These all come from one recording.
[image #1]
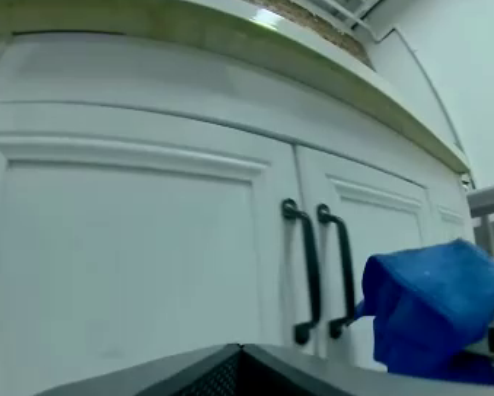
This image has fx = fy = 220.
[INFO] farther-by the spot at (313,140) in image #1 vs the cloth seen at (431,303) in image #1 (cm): 14
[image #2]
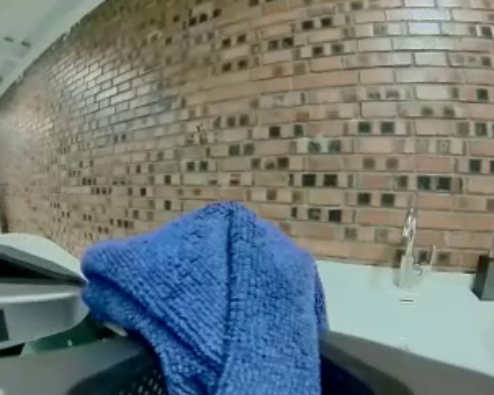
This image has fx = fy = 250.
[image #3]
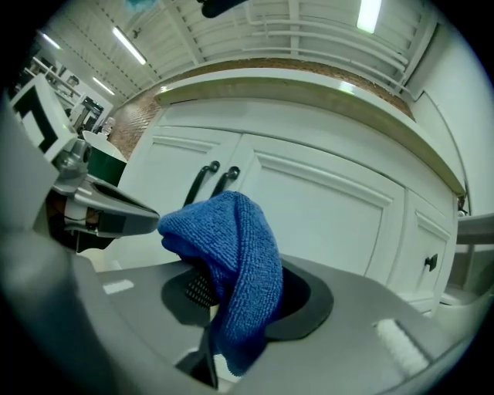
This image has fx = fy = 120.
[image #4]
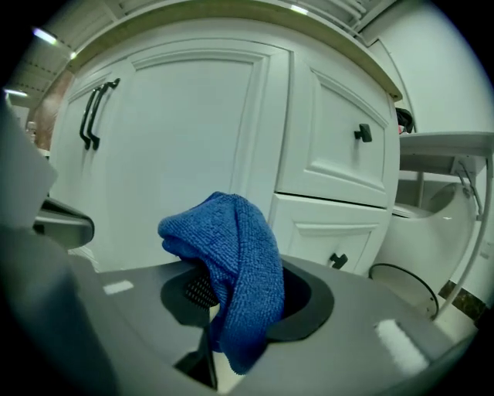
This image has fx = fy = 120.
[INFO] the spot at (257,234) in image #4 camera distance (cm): 7
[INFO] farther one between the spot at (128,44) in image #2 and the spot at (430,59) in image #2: spot at (128,44) in image #2
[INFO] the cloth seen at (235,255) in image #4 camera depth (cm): 6
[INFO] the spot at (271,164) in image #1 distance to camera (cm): 20
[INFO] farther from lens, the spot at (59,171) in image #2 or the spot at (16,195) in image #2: spot at (16,195) in image #2
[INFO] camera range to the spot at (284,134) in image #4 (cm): 12
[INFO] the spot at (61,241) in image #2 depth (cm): 175
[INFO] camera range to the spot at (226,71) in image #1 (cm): 21
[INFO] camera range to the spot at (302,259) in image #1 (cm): 18
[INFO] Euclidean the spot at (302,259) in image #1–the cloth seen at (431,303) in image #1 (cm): 10
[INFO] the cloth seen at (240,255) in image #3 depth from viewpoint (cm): 6
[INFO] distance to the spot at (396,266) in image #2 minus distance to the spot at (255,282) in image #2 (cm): 66
